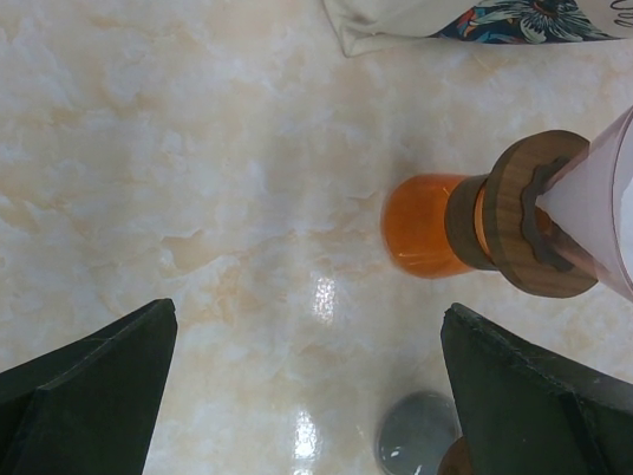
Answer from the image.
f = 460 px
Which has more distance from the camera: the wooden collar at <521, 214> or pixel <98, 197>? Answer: Pixel <98, 197>.
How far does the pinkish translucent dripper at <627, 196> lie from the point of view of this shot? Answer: 7.4in.
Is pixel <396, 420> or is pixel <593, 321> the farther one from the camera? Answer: Pixel <593, 321>.
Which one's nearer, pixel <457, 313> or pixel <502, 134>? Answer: Pixel <457, 313>.
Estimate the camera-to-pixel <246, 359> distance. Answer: 13.7in.
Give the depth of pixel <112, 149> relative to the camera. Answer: 12.6in.
